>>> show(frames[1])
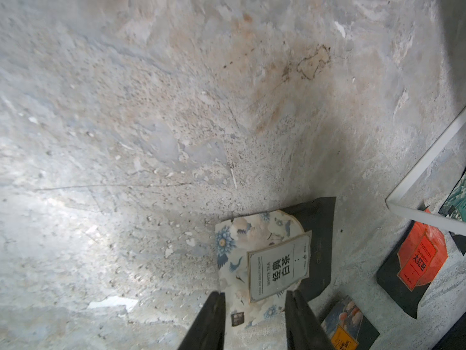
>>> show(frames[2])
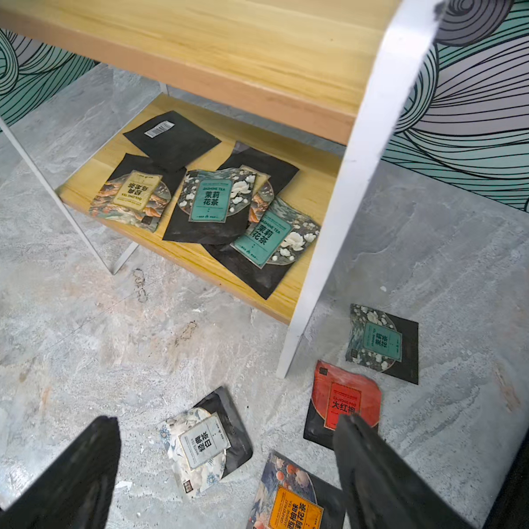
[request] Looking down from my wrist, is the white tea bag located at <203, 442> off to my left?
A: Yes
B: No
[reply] A
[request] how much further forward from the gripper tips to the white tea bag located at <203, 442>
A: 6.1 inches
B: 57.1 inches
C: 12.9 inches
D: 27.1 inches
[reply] A
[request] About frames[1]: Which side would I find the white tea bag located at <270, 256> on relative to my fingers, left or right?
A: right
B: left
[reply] A
